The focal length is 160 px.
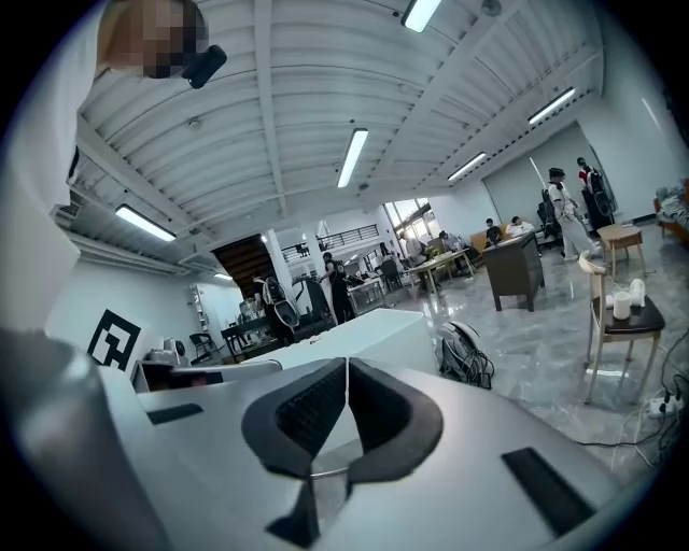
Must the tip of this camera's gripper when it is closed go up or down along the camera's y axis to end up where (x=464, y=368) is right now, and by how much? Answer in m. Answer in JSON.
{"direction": "down", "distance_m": 0.531}

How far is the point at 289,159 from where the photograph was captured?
2016 millimetres

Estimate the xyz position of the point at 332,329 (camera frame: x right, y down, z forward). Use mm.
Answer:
(-133, 495, 1516)

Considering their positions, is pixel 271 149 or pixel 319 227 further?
pixel 319 227

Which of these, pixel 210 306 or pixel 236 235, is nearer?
pixel 236 235

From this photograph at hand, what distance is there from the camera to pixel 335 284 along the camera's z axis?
3.300 meters

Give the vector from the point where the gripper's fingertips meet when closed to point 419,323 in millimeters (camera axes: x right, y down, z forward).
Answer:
(479, 239, 874)

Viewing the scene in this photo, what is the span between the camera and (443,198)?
428.6cm

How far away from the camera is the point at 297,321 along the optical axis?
2.490m

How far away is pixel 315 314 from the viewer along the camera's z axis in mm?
3608

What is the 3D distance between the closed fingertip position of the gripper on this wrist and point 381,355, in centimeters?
88.9

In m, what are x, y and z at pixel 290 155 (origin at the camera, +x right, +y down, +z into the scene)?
(-0.799, -1.756, 1.941)

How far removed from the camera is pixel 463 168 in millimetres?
2951

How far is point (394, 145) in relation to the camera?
2208 mm

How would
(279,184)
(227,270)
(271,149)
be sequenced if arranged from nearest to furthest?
1. (271,149)
2. (279,184)
3. (227,270)

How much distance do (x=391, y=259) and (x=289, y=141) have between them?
11.248 ft

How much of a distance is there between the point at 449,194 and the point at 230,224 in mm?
5984

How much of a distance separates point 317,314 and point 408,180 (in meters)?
4.062

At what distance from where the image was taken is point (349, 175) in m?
2.400

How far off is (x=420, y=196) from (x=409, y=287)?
104.97 inches

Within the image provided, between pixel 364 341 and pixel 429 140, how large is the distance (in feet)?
11.789

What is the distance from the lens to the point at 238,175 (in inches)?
73.95

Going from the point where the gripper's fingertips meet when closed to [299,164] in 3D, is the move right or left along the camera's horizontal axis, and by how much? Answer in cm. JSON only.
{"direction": "left", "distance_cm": 70.8}

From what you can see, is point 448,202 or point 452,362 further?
point 448,202

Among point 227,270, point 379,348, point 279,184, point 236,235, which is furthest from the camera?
point 227,270

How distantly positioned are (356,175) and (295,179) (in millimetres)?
1260

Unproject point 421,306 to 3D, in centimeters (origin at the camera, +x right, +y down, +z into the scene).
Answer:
(146.5, 54.5, 298.2)
